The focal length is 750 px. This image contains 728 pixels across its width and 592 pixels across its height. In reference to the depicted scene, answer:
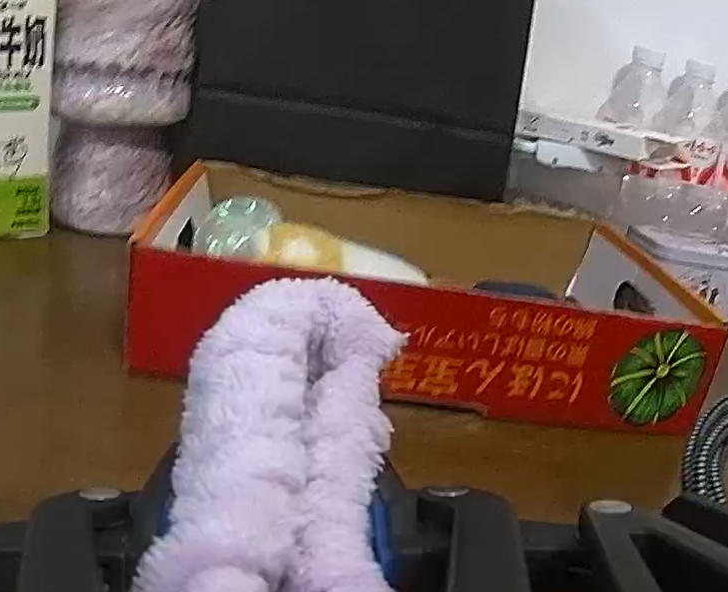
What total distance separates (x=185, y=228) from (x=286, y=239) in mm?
80

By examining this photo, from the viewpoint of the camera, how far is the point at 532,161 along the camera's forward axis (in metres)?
0.601

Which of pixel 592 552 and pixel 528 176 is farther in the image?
pixel 528 176

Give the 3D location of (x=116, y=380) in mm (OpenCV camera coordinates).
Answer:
(-126, 44, 367)

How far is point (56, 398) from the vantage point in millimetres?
337

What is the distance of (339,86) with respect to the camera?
56.1 centimetres

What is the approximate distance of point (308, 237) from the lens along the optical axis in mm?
428

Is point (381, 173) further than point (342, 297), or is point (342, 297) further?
point (381, 173)

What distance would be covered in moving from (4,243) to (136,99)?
152 mm

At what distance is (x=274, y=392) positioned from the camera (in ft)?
0.400

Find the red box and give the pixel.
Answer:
(420, 350)

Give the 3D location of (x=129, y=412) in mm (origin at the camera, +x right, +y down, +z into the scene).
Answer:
(-111, 56, 342)

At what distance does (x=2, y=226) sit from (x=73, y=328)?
0.566 ft

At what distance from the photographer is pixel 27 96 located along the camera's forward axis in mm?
507

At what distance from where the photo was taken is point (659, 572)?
90 mm

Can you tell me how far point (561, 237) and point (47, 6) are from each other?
1.450 feet

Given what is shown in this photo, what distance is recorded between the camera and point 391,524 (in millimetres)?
108

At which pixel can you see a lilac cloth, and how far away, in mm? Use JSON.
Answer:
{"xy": [284, 460], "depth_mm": 111}

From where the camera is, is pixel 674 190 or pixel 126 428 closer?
pixel 126 428
